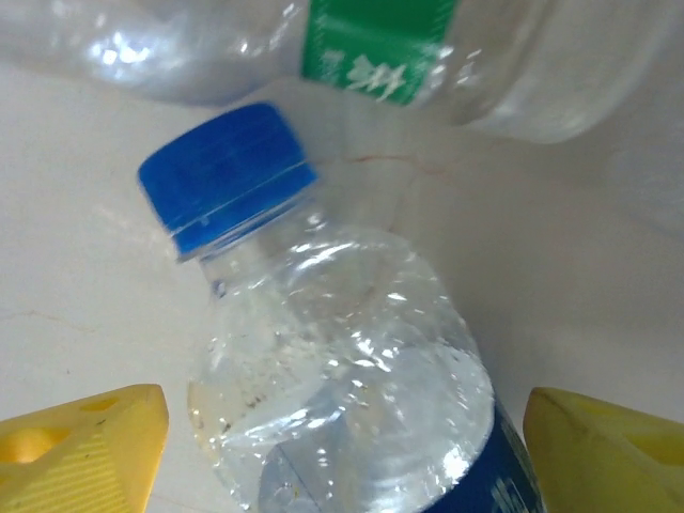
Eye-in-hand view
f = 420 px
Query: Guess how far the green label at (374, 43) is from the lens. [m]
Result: About 0.057 m.
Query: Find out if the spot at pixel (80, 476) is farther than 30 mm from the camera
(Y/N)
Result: Y
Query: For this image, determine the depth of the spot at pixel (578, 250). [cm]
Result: Approximately 10.4 cm.
